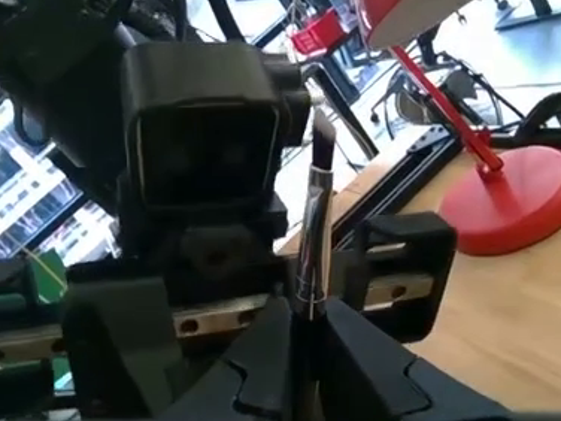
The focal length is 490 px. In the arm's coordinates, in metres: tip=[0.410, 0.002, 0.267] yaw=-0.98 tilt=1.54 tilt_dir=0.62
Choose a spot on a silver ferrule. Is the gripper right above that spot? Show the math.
Silver ferrule: at (309, 256)
Going straight down, the gripper lands: below the image
Error right in the image ≈ 0.010 m
Error up in the image ≈ -0.005 m (measured parallel to the ground, though from here the point appears above the landing spot)
Image right, in the arm's axes = (cos(yaw), sin(yaw)) = (cos(-0.98), sin(-0.98)) = (0.557, -0.830)
Image up, in the arm's axes = (-sin(yaw), cos(yaw)) = (0.830, 0.557)
Move = error right × image right + error up × image up = 0.010 × (0.557, -0.830) + (-0.005) × (0.830, 0.557) = (0.001, -0.011) m
New position = tip + move = (0.410, 0.002) + (0.001, -0.011) = (0.411, -0.009) m
Distance to move = √(0.001² + (-0.011)²) = 0.011 m
Lined up (within 0.02 m)? 0.011 < 0.02, so yes
